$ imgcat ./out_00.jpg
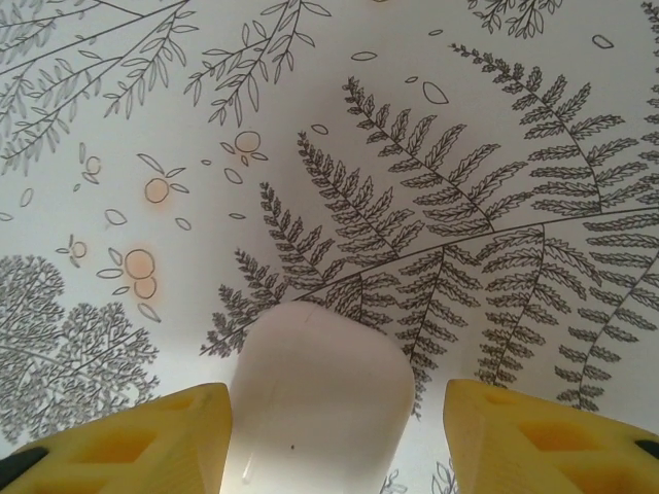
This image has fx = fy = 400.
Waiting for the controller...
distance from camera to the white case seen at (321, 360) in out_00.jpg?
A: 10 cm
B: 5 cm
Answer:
A
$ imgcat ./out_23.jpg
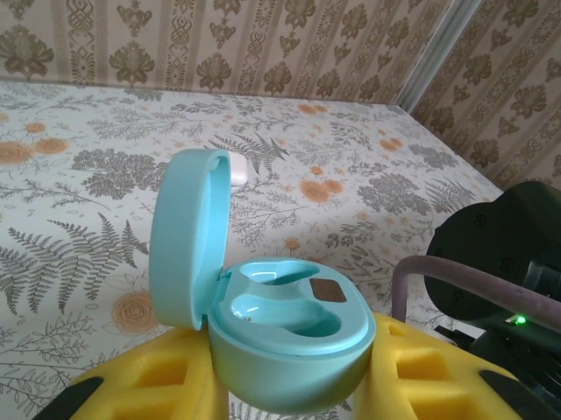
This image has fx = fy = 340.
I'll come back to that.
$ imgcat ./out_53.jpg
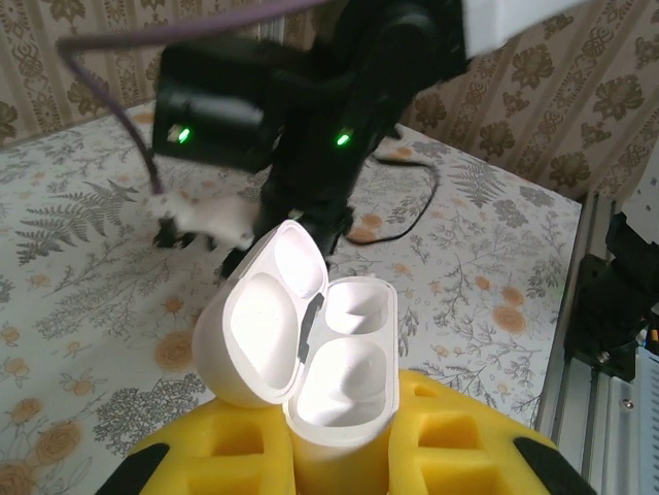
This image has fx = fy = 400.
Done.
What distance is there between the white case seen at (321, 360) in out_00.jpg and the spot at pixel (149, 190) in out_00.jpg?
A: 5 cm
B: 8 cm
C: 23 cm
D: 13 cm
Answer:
B
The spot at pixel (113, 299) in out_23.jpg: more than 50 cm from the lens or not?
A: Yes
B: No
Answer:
B
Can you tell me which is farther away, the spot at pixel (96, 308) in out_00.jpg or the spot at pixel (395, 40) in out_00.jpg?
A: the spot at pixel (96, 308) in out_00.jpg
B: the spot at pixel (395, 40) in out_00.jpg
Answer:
A
